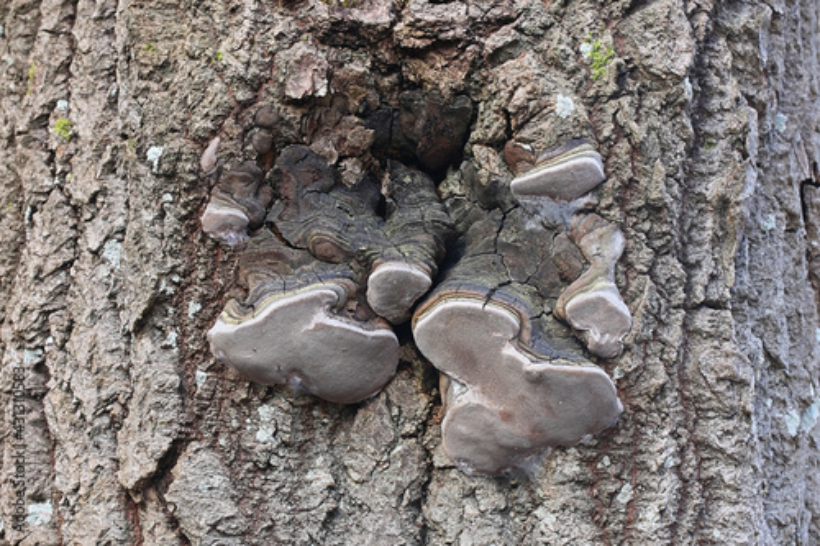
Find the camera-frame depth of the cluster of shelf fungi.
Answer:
482 millimeters
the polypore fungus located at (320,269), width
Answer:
100 millimeters
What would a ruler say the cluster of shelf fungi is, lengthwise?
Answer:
220 millimeters
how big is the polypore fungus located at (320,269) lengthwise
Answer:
151 millimeters
